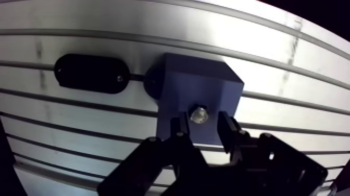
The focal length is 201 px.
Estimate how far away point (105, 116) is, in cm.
27.5
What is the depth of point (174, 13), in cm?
21.2
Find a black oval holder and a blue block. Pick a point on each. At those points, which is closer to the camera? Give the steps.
Black oval holder: pixel (90, 73), depth: about 23.0 cm
Blue block: pixel (200, 86), depth: about 17.5 cm
Comparison: 17.5 < 23.0
Closer: blue block
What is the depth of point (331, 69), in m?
0.236
